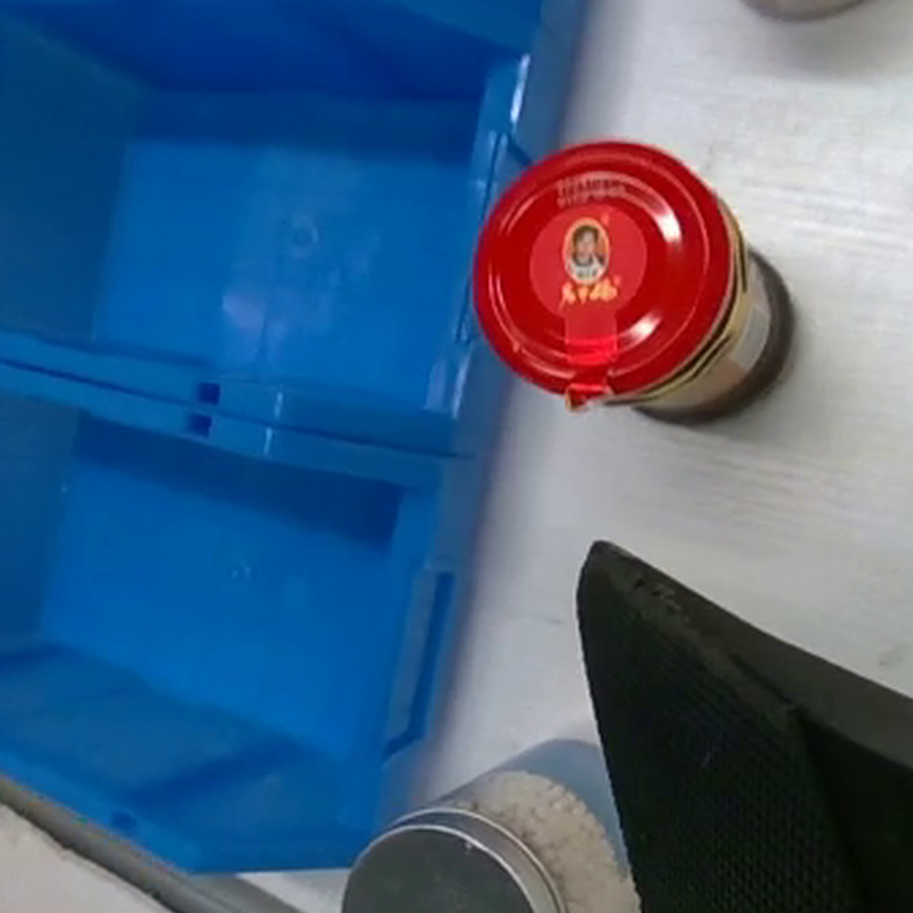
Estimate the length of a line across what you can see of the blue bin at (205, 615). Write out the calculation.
Real size ≈ 14.9 cm
Edges: (97, 821), (186, 406)
Size in the image = √((186 − 97)² + (821 − 406)²) = 424 px
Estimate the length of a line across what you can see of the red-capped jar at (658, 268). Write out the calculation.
Real size ≈ 6.1 cm
Edges: (541, 386), (722, 205)
Size in the image = √((722 − 541)² + (386 − 205)²) = 256 px
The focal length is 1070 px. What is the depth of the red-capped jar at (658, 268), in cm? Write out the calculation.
Depth = focal length × real size ÷ size in the image = 1070 × 6.1 ÷ 256 = 25.5 cm
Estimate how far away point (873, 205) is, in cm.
35.4
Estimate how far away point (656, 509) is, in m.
0.387
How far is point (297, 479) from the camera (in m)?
0.466
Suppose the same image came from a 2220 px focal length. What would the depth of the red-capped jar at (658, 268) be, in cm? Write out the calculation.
Depth = focal length × real size ÷ size in the image = 2220 × 6.1 ÷ 256 = 52.9 cm
